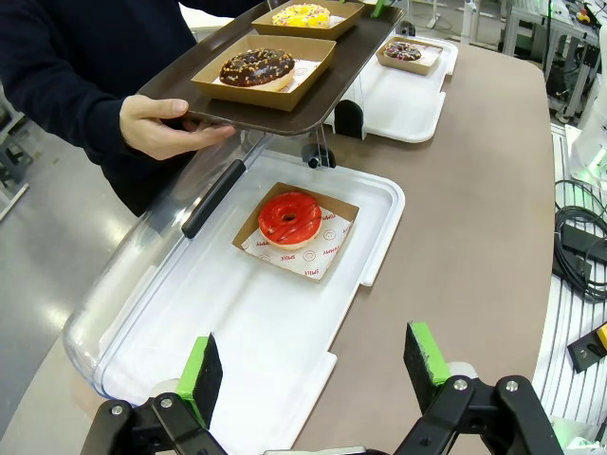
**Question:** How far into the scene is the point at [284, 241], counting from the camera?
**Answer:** 47.4 centimeters

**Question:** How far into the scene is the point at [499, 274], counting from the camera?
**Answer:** 43.3 centimeters

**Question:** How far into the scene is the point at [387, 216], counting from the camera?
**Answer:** 48.4 centimeters

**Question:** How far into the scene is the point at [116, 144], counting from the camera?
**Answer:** 38.2 centimeters

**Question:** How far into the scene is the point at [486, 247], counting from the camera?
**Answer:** 46.0 centimeters

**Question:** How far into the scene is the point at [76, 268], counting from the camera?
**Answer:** 173.3 centimeters

